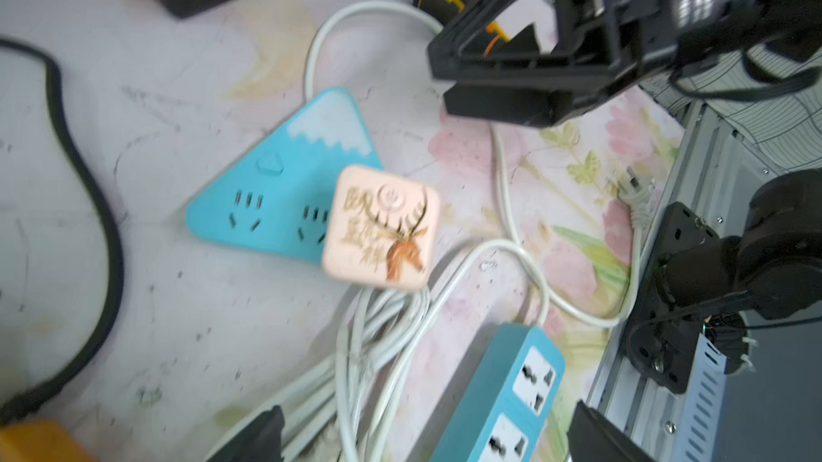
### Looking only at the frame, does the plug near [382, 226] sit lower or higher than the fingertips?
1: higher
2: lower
1

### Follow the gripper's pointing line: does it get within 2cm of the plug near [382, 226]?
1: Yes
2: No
2

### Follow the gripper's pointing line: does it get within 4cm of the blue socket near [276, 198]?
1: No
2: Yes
1

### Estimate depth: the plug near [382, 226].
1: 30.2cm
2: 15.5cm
2

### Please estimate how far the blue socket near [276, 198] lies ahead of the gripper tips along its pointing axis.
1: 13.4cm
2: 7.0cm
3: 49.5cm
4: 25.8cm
1

